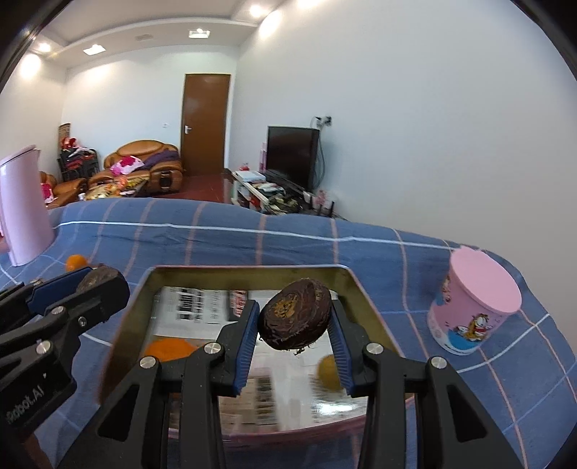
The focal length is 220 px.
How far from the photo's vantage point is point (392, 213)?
3.522ft

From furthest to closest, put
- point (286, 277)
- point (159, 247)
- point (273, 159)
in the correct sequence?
point (273, 159), point (159, 247), point (286, 277)

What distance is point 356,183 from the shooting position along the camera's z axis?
4.179 feet

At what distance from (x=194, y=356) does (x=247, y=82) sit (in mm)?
3778

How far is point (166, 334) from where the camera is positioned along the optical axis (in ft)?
0.560

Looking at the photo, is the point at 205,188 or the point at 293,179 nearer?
the point at 293,179

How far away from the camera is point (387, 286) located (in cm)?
24.8

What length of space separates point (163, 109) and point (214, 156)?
57.09 inches

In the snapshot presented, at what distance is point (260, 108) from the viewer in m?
2.366

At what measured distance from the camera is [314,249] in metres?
0.258

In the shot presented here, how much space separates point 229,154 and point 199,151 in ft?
1.960

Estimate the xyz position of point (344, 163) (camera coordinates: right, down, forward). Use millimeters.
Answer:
(349, -546, 1330)

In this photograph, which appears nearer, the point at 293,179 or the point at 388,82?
the point at 388,82

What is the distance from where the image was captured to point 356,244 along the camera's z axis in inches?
10.27

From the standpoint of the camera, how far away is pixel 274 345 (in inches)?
3.92

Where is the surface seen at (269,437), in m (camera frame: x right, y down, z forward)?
(-0.010, 0.094, 0.080)

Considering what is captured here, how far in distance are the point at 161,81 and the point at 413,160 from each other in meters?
4.290

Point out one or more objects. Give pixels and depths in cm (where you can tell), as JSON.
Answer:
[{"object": "small yellow fruit", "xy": [326, 371], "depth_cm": 14.7}, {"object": "pink kettle", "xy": [21, 213]}, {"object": "pink cartoon cup", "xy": [472, 312], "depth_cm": 14.7}]
